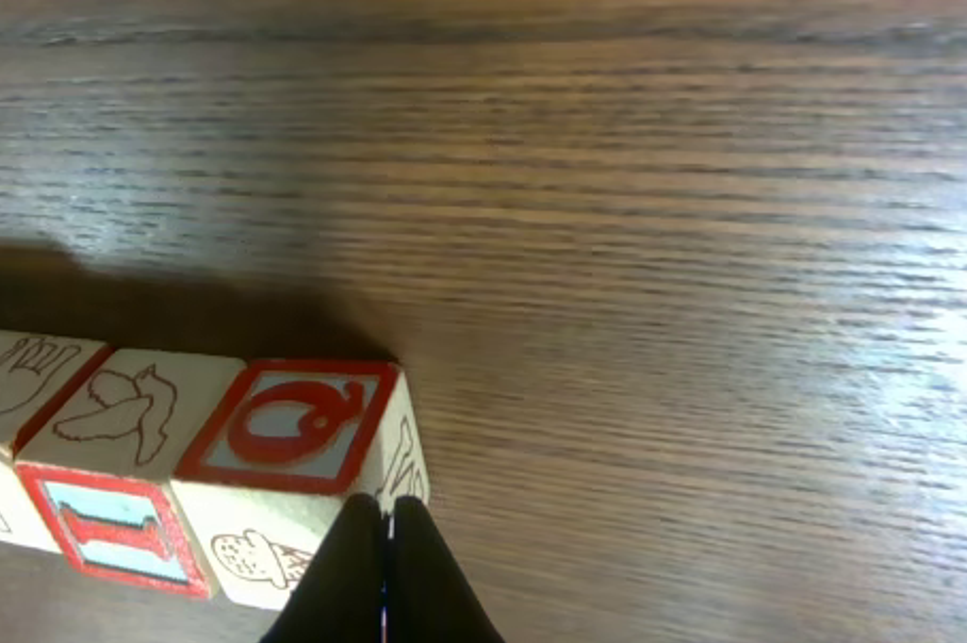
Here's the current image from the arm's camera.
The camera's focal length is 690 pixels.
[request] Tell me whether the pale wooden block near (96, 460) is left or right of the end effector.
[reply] left
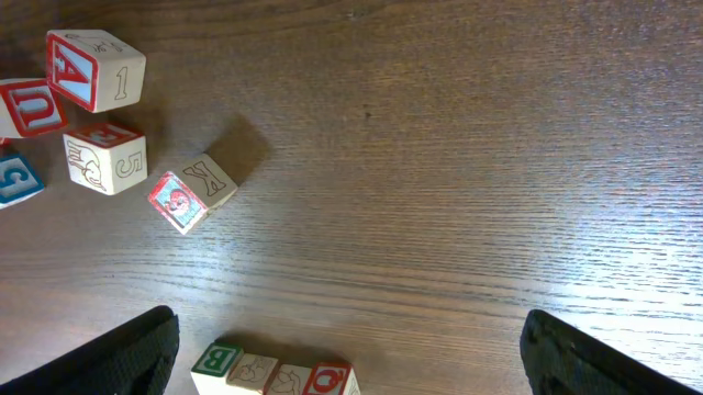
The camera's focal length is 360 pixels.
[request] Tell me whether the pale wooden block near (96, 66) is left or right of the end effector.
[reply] left
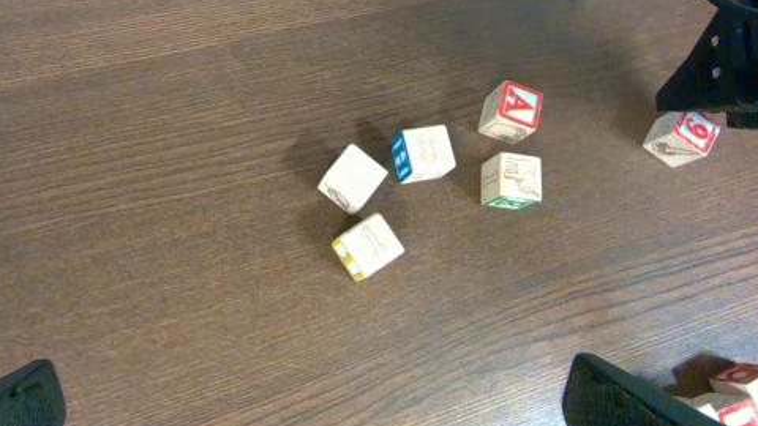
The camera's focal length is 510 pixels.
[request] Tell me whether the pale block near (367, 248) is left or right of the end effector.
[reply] right
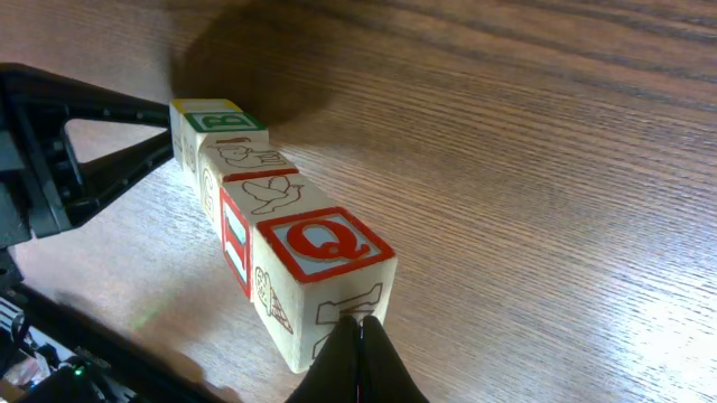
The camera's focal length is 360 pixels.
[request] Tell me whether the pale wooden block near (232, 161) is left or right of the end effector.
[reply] left
